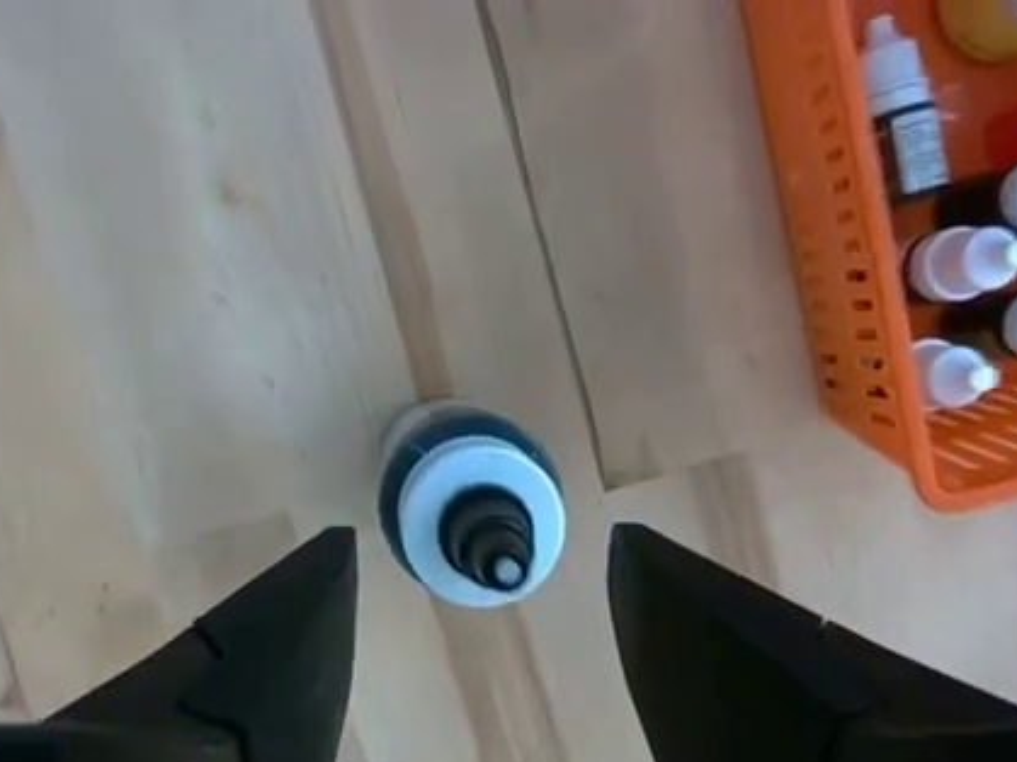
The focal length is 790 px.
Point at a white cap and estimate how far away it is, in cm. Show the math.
Location: (967, 258)
Endpoints: (973, 229), (973, 294)
Apparent size = 294 - 229 = 65 px
Real size: about 1.5 cm
Distance from the camera = focal length * real size / apparent size = 790 * 1.5 / 65 = 18.2 cm
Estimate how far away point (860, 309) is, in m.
0.19
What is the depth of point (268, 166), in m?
0.21
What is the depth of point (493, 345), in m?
0.22
